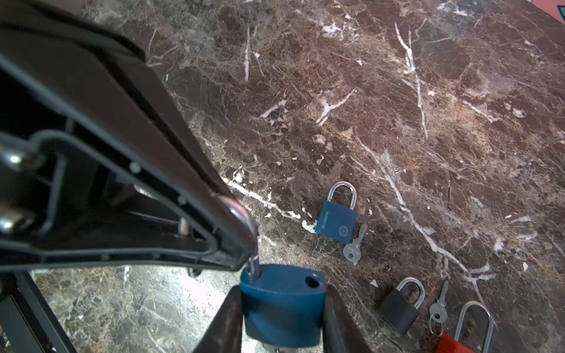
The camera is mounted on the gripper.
Does the end effector have to travel left to line up with the key at 355,244? Return a boolean.
false
Determine the displacement, expressed in the gripper frame, that brings the fingertips to the black padlock at 399,308.
You'd move 11.9 cm to the right, 10.3 cm down and 5.9 cm forward.
In gripper-forward terms, how far away is the key at 355,244 from the tips?
Around 10.3 cm to go.
